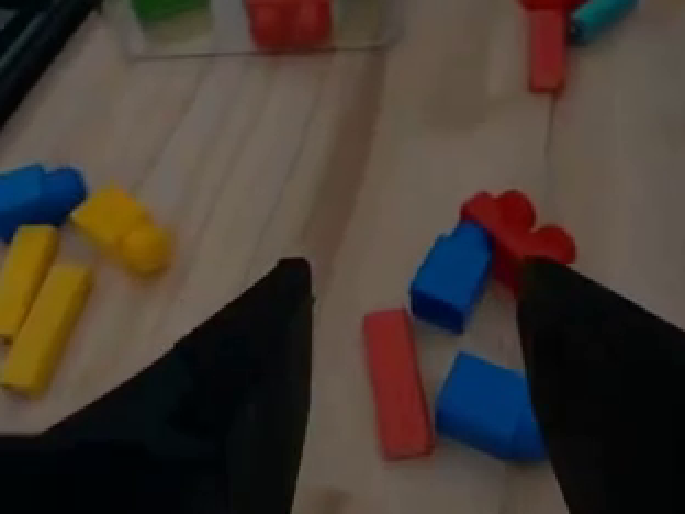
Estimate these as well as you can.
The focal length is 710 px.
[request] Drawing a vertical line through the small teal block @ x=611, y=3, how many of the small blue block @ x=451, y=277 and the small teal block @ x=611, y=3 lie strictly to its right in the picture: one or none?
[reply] none
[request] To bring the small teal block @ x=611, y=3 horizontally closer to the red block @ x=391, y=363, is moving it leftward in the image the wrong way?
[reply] no
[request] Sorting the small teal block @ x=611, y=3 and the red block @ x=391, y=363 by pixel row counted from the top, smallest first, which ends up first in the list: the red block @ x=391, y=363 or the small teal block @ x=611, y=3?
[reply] the small teal block
